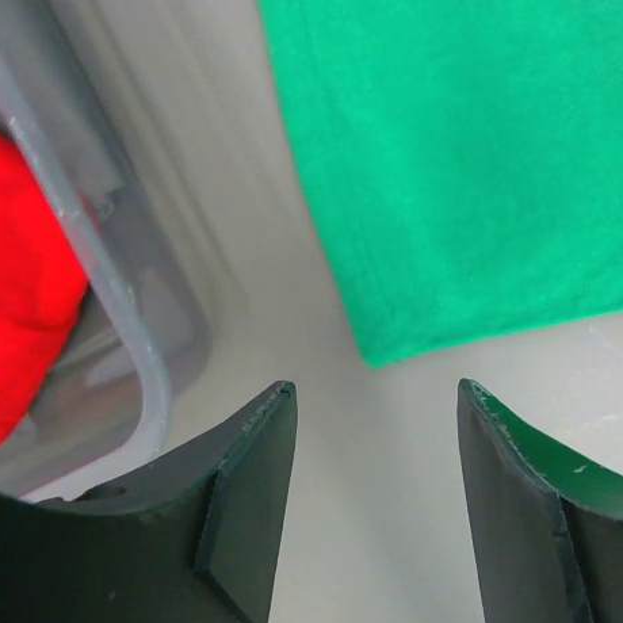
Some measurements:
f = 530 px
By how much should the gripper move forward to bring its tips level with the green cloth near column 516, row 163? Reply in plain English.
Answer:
Roughly 11.8 cm.
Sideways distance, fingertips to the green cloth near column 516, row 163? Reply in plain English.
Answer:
That's 6.0 cm right.
